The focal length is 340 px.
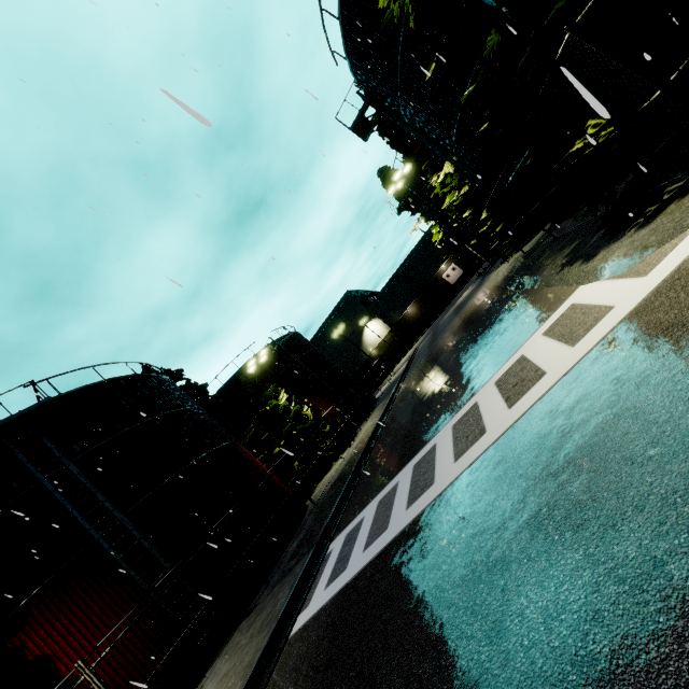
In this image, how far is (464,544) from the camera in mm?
4207

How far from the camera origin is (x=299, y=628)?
7.12 metres

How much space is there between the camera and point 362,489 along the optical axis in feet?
38.4

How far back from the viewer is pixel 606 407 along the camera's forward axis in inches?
148

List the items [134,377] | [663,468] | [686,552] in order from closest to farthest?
[686,552], [663,468], [134,377]

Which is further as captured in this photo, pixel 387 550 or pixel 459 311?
pixel 459 311

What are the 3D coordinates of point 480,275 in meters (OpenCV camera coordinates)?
(15.34, -7.82, 38.81)

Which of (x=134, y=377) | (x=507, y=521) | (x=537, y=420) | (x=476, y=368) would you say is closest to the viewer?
(x=507, y=521)

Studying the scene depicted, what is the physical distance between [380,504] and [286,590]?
12.0ft

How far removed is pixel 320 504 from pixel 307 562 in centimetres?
789

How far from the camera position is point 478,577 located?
3.56m

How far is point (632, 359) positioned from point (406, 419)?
10.6 meters

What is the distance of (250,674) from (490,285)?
23157mm

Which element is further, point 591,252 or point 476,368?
point 476,368

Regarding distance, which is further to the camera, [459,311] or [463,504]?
[459,311]

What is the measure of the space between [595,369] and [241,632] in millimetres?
12036

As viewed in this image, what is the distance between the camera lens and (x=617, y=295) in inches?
217

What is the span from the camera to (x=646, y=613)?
207cm

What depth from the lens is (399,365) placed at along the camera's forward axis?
59.4m

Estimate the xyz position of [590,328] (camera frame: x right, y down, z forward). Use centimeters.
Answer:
(392, -25, 549)

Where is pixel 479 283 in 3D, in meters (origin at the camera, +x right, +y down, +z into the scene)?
(13.15, -5.92, 33.53)

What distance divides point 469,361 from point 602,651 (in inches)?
392

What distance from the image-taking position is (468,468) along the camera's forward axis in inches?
222
